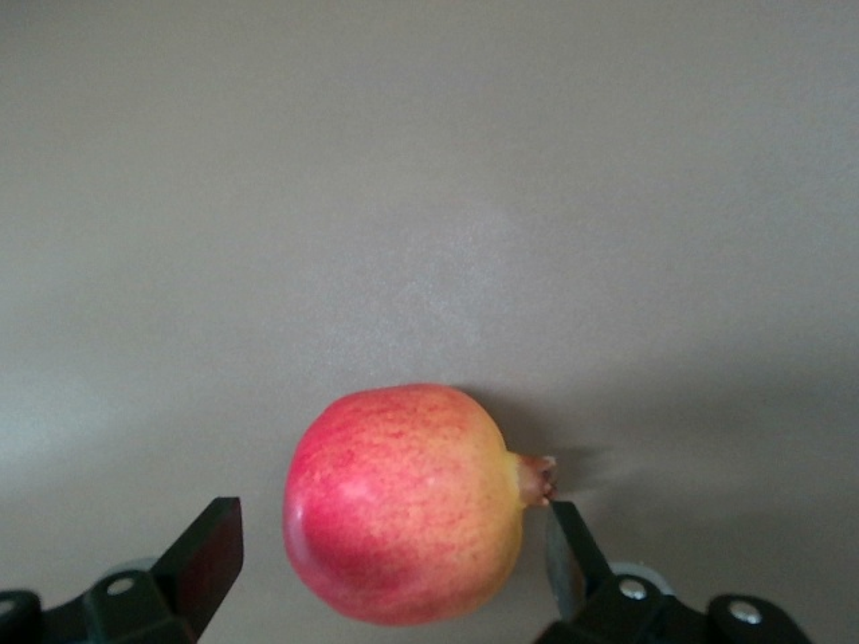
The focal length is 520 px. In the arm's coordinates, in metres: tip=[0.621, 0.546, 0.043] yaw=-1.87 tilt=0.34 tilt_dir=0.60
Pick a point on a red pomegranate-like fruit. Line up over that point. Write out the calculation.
Red pomegranate-like fruit: at (401, 502)
Where the gripper would land: (398, 513)
Offset right in the picture: about 0.010 m
Offset up in the picture: about 0.009 m
Picture right, in the arm's axes = (cos(yaw), sin(yaw)) = (cos(-1.87), sin(-1.87)) = (-0.295, -0.956)
Picture up, in the arm's axes = (-sin(yaw), cos(yaw)) = (0.956, -0.295)
Move = offset right * picture right + offset up * picture up = 0.010 * (-0.295, -0.956) + 0.009 * (0.956, -0.295) = (0.006, -0.012) m
Target = tip + move = (0.621, 0.546) + (0.006, -0.012) = (0.627, 0.534) m
Length of the move = sqrt(0.006^2 + (-0.012)^2) = 0.013 m
Lined up before the move (within 0.02 m)? 0.013 < 0.02, so yes
